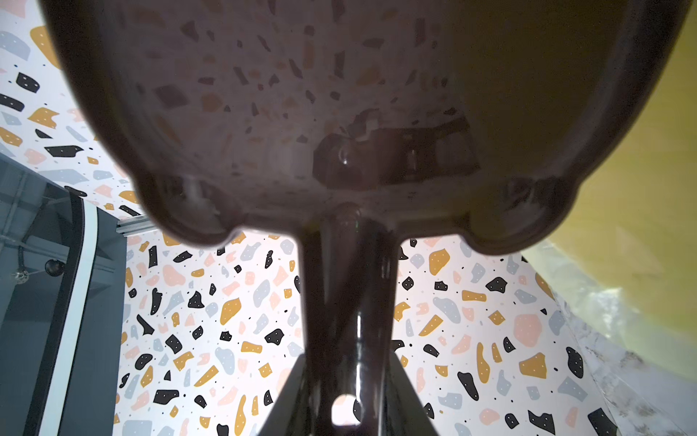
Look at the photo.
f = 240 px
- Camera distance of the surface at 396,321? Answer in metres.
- About 0.534 m from the camera.
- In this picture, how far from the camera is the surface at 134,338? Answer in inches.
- It's 22.9 in away.
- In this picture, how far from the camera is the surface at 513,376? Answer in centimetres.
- Looks like 47.1 cm.
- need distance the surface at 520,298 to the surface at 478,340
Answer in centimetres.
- 12.6 cm
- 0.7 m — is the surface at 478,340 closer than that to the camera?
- yes
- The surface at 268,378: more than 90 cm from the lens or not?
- no
